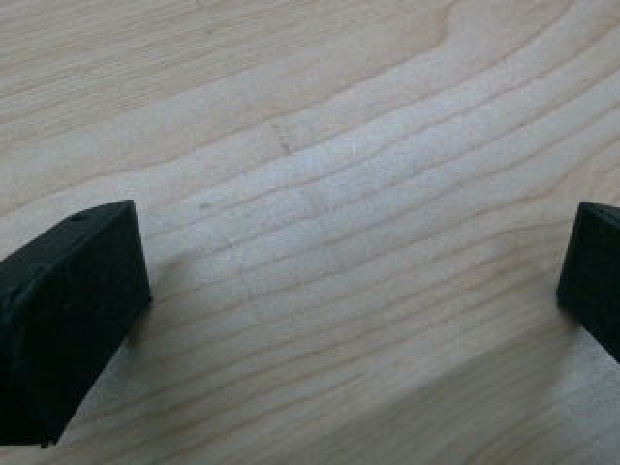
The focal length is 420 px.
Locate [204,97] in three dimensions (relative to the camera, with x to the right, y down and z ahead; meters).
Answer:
(-0.029, -0.037, 0.118)

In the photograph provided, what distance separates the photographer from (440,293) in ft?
0.34

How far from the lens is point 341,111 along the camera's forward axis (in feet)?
0.39

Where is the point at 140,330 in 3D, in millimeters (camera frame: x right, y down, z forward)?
(-40, 23, 101)

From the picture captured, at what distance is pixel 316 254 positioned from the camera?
107mm

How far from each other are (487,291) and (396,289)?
0.02 m

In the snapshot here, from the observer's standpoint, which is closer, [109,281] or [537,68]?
[109,281]

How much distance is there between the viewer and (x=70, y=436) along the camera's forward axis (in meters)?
0.09

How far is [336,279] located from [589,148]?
82 millimetres

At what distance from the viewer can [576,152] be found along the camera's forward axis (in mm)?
115

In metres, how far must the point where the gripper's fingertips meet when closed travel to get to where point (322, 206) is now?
0.007

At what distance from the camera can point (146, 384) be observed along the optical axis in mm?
98

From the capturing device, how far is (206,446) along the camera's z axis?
95 millimetres

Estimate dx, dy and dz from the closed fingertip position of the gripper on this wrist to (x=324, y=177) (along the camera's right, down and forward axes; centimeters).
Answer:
(-0.5, -1.0, 0.5)

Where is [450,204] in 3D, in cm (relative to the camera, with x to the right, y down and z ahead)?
(3.8, -0.7, 11.1)

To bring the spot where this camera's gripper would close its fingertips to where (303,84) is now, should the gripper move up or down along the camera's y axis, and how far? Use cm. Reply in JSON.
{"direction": "up", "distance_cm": 3.8}

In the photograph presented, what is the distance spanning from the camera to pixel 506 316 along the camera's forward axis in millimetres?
103

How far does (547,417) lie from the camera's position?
9.6 cm

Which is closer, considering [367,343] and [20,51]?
[367,343]

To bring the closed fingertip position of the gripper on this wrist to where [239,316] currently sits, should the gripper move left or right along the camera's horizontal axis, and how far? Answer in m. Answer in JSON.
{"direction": "left", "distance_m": 0.026}

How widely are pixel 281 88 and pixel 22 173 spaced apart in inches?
2.83

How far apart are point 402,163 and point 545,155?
0.135ft

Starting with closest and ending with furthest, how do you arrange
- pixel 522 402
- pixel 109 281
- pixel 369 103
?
pixel 109 281 → pixel 522 402 → pixel 369 103

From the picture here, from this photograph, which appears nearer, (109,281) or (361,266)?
(109,281)

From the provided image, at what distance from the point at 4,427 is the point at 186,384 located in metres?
0.04

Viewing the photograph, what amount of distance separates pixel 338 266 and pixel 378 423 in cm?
3.8

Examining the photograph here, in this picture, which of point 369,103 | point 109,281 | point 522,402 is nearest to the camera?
point 109,281
